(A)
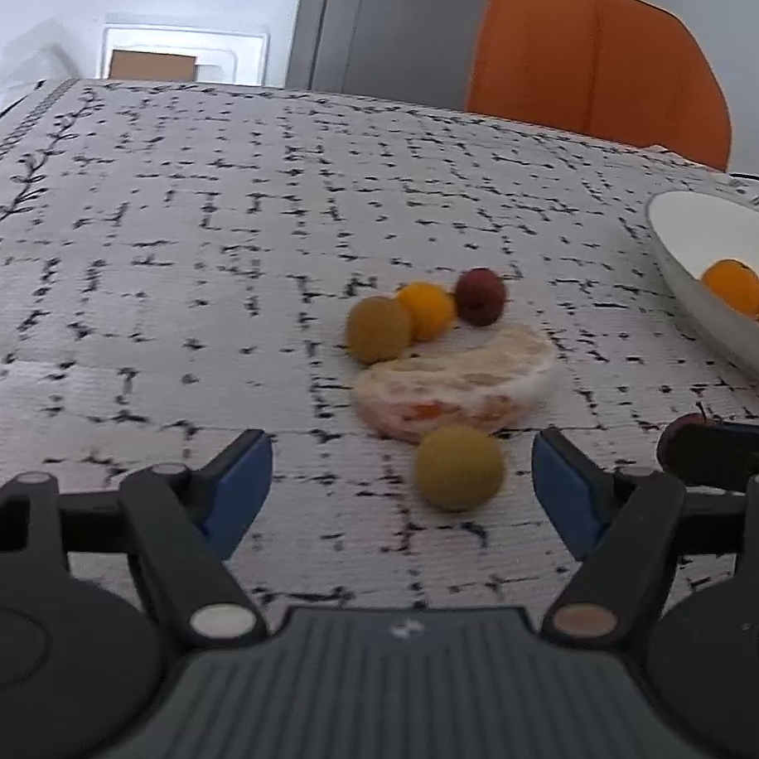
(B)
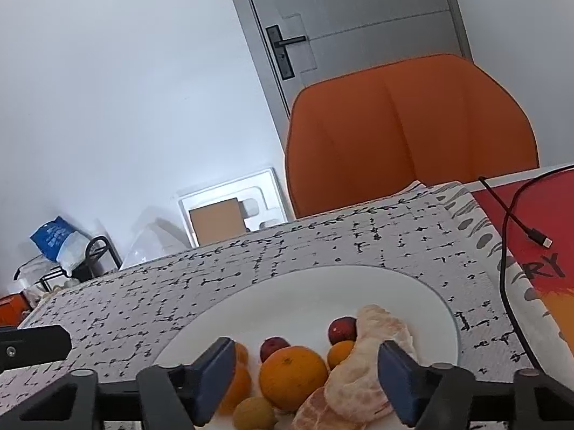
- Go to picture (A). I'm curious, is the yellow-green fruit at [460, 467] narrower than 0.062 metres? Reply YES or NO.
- YES
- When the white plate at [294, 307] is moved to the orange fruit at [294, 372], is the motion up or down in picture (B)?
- Down
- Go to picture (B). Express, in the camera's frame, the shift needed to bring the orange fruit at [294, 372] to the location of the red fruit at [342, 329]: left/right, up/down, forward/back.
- 0.030 metres to the right; 0.019 metres up; 0.035 metres forward
